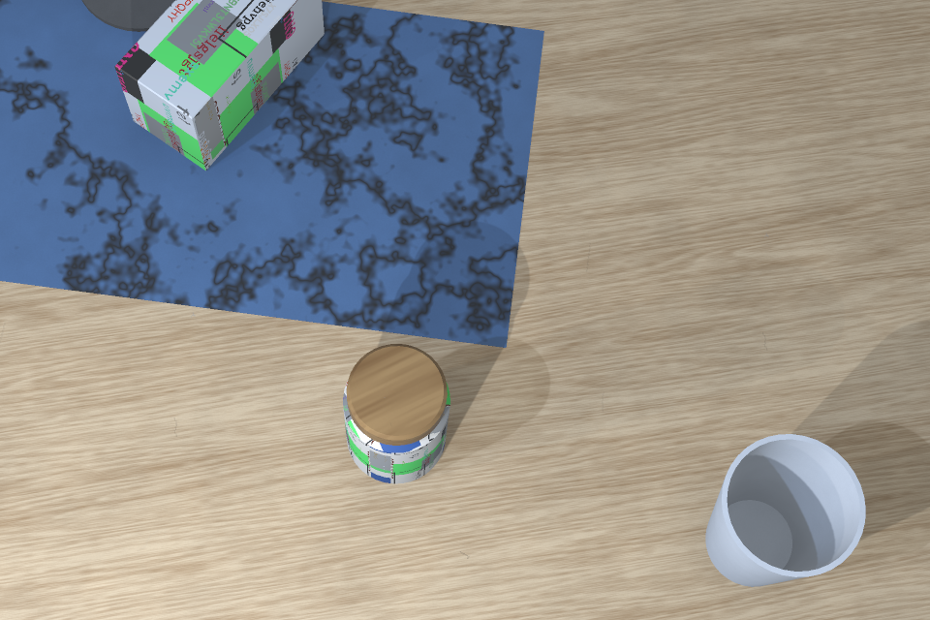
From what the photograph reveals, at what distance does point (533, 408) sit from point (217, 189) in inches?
9.72

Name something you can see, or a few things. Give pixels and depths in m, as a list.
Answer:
- cup (785, 512): 0.894 m

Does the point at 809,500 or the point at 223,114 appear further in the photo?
the point at 223,114

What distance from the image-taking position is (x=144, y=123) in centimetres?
96.0

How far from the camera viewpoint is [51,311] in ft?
3.036

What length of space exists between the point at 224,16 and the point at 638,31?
0.927 ft

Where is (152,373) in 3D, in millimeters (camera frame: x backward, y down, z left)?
(-915, 39, 191)

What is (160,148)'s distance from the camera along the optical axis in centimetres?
96.6

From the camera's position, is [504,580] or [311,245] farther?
[311,245]

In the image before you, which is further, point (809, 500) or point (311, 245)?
point (311, 245)

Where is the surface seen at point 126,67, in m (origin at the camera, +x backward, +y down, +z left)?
(-0.903, -0.147, 0.205)

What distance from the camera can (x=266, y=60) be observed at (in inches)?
37.02

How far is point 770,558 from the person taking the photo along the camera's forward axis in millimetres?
890

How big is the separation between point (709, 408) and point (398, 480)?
199 mm

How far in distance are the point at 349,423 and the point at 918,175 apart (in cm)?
42.5

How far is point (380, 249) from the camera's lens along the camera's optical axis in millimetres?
950

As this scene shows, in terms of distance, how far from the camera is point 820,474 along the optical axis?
835 mm

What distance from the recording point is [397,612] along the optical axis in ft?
2.863
